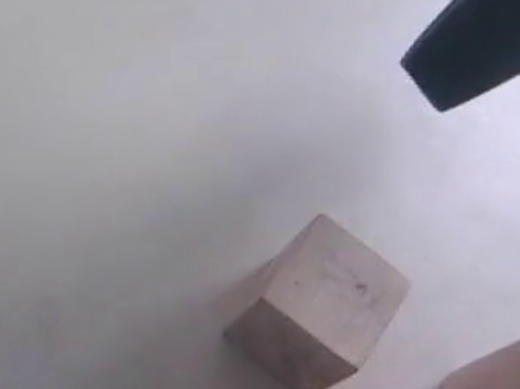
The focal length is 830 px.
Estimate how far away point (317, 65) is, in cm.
34.9
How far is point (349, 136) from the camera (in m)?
0.341
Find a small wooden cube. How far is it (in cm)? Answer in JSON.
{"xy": [317, 325], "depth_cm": 26.1}
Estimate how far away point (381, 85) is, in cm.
35.5
